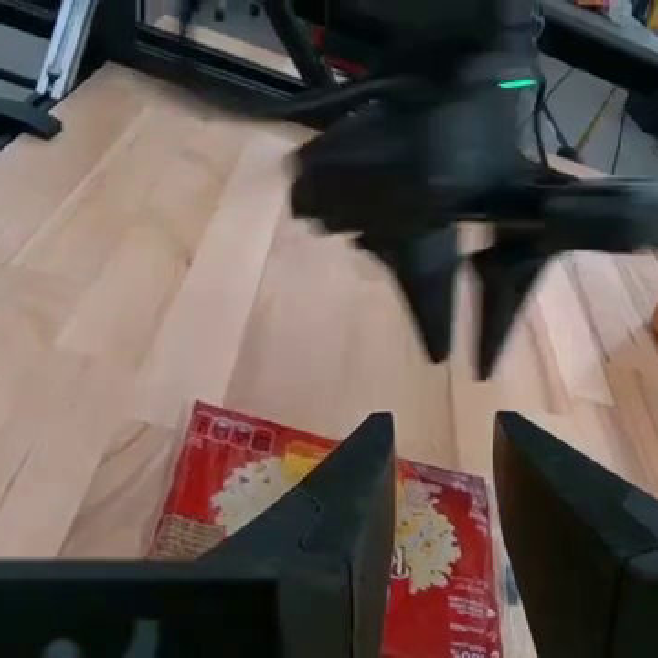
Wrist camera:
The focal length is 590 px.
Project the fingertip-to-popcorn bag at pixel <245, 457> vector onto the approach axis: how long is it? Approximately 160 millimetres.
Am I supposed to move up or down in my camera frame to point at the popcorn bag at pixel <245, 457>? Down.
Looking at the image, how far left or right of the fingertips is the popcorn bag at pixel <245, 457>? Left 87 millimetres.
